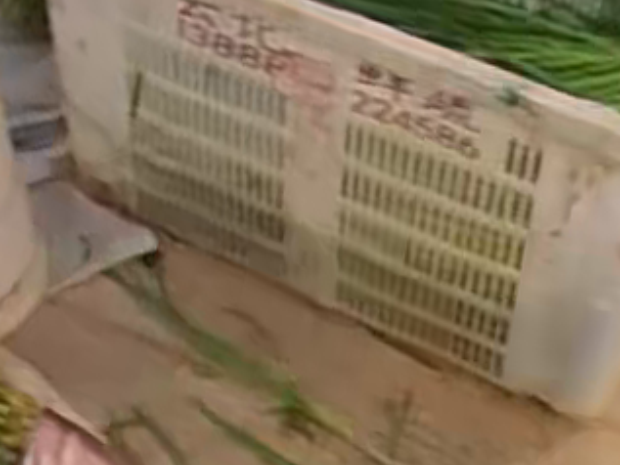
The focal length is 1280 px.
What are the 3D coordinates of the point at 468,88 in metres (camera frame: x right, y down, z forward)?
(0.115, -0.104, 0.923)

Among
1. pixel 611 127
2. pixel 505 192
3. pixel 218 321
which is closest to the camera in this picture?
pixel 611 127

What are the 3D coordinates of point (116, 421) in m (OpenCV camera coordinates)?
(-0.163, 0.160, 1.100)

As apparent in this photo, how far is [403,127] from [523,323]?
0.685 ft

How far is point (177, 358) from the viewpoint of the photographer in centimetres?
117.2

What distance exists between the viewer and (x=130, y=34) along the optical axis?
109.2 centimetres

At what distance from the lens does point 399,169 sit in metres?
1.029

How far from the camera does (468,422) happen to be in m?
1.117

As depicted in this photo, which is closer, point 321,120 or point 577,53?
point 321,120

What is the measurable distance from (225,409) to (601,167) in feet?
1.303

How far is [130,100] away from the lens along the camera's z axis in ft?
3.811

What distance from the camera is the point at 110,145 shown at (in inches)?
48.25

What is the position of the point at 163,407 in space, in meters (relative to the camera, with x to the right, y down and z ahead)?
(-0.126, 0.151, 1.119)

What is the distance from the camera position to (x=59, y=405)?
1104 millimetres

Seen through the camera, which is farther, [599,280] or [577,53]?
[577,53]

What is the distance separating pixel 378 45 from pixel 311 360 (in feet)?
1.113

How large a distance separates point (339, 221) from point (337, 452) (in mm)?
198

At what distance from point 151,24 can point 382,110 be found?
20.7cm

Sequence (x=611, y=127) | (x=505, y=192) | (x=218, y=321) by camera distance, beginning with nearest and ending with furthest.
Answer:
(x=611, y=127) < (x=505, y=192) < (x=218, y=321)

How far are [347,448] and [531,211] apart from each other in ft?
0.879

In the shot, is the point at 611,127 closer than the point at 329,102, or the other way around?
the point at 611,127

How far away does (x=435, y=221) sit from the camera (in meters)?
1.053

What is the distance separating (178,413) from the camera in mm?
1114
